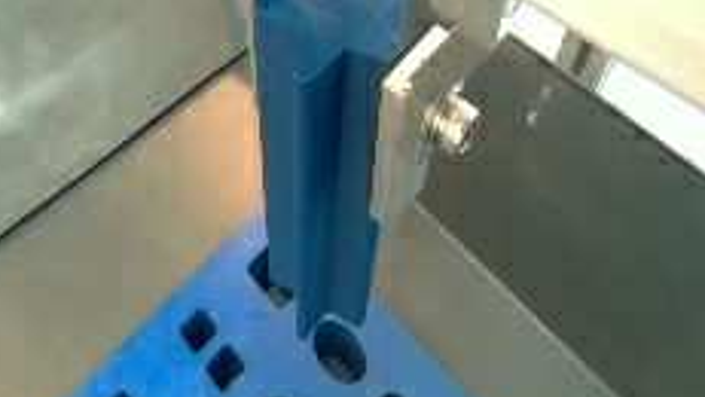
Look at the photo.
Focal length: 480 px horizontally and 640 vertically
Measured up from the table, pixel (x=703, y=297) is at 4.0in.
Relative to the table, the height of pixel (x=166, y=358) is 2.0in.
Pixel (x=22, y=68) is 3.0in above the table.
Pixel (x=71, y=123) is 1.3in above the table.
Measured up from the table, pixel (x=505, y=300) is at 0.0in.
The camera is 15.2in above the table.
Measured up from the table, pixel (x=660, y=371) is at 1.6in.
